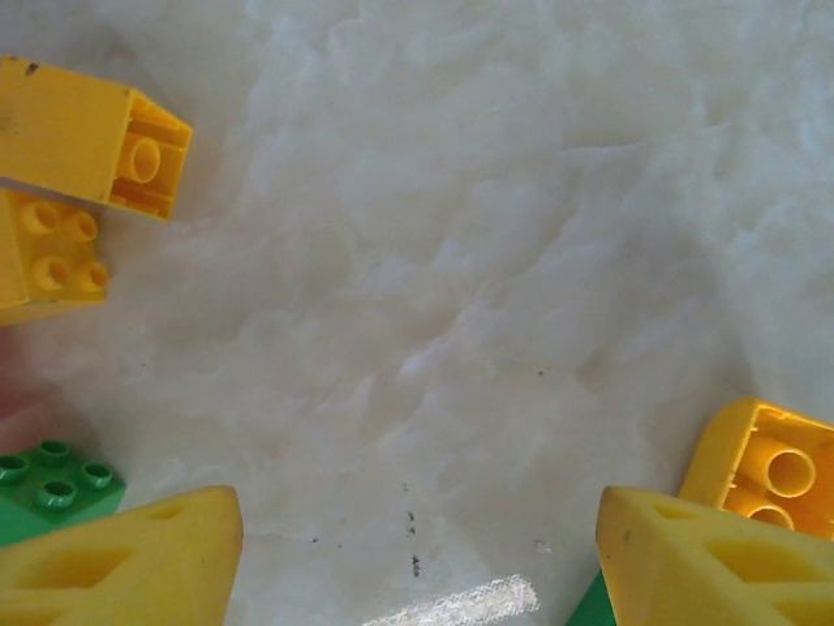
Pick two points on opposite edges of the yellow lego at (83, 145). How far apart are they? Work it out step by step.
Real span ~ 3.2 cm
Endpoints: (70, 196), (100, 80)
Apparent span = sqrt((100 - 70)**2 + (196 - 80)**2) = 120 px
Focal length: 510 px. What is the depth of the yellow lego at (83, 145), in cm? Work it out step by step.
Depth = focal length * real span / apparent span = 510 * 3.2 / 120 = 13.6 cm
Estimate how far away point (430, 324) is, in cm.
16.2
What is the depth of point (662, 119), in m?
0.156
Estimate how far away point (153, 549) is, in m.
0.067
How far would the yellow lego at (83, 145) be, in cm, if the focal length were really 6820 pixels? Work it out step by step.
Depth = focal length * real span / apparent span = 6820 * 3.2 / 120 = 181.9 cm
